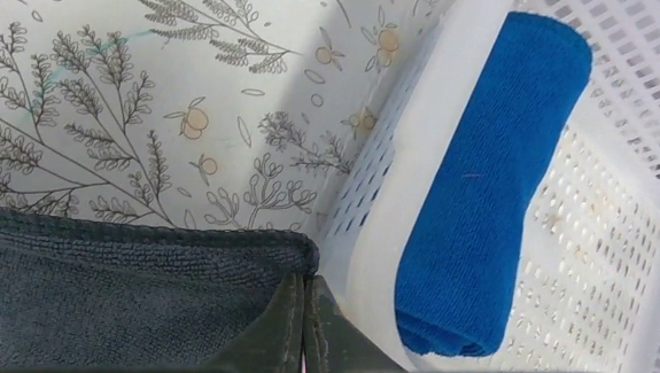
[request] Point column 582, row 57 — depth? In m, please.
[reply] 0.233 meters
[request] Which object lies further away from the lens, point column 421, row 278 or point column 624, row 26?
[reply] point column 624, row 26
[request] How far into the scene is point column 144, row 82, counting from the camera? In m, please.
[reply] 0.202 meters
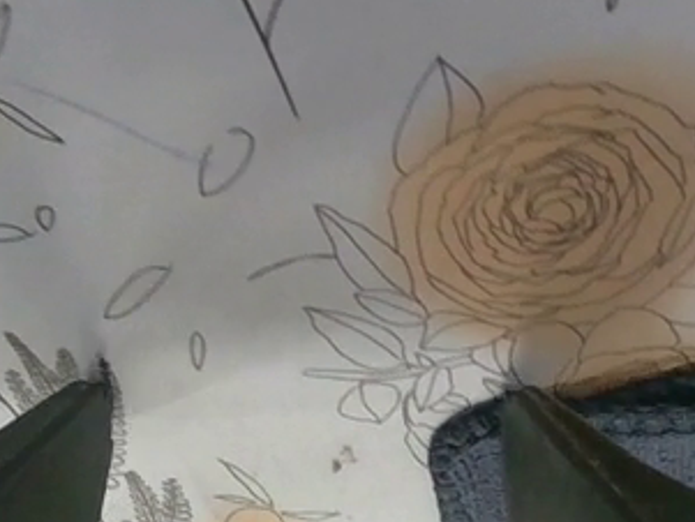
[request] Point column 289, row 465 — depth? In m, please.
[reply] 0.160 meters
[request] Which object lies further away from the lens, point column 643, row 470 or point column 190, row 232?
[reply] point column 190, row 232
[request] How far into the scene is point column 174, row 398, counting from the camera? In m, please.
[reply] 0.149 meters
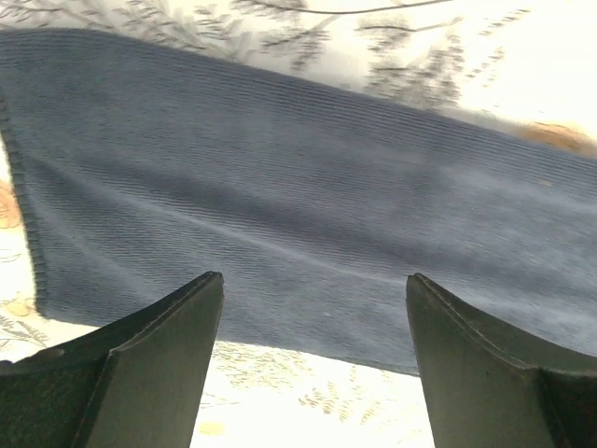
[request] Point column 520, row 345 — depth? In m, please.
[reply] 0.077 meters
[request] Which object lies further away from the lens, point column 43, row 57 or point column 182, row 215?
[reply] point column 182, row 215
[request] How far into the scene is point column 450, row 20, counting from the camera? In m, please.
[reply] 0.135 meters
